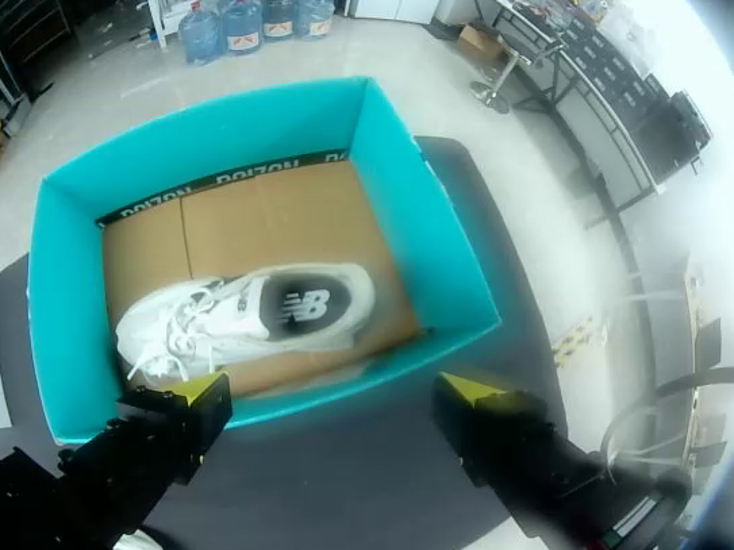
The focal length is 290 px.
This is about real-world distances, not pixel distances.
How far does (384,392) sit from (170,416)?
0.995ft

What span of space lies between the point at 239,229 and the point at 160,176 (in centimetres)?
12.9

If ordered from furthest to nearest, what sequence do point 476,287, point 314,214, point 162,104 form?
point 162,104
point 314,214
point 476,287

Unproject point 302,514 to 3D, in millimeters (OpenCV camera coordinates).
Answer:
(-72, 306, 262)

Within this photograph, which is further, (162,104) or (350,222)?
(162,104)

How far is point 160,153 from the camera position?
23.6 centimetres

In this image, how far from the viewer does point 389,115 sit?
0.860 ft

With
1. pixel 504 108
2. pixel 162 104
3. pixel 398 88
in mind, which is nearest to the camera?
pixel 162 104

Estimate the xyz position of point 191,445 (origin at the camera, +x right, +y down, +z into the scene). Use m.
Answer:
(-0.051, 0.052, 0.062)

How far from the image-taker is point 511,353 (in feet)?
1.270

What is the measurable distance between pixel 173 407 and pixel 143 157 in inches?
12.08

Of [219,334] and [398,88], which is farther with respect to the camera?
[398,88]

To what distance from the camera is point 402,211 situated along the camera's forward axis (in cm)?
31.3

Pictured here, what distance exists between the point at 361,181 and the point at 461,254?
207mm

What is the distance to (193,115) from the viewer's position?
216 millimetres

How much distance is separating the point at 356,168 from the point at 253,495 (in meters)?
0.463

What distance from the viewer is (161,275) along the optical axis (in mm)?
295

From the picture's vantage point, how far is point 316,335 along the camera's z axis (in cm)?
24.0

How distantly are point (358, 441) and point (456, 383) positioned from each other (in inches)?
10.61

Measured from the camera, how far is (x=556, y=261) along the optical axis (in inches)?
59.62

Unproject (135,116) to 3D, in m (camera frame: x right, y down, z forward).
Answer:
(-1.411, -1.008, 1.136)

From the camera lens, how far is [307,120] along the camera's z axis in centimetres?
29.7

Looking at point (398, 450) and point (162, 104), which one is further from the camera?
point (162, 104)
